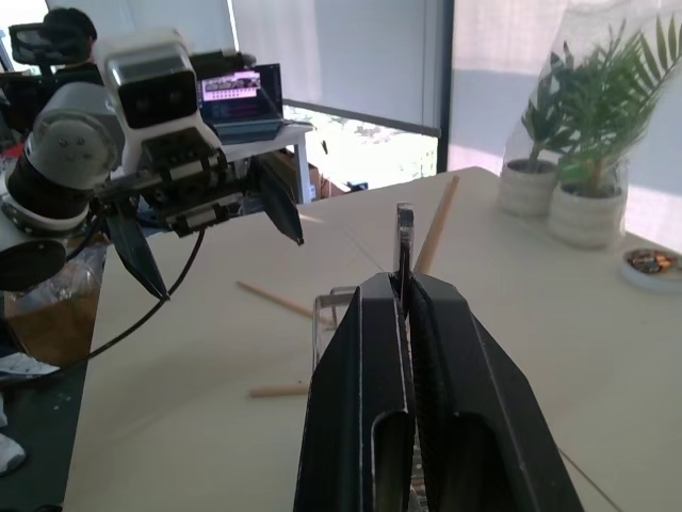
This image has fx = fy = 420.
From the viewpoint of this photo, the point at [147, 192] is 9.7 in away.
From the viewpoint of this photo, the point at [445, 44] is 45.6 in away.
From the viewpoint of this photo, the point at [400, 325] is 2.9 in away.
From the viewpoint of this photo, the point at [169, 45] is 8.5 in away.
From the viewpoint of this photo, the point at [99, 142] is 11.2 in away.
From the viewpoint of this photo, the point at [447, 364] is 2.6 in away.
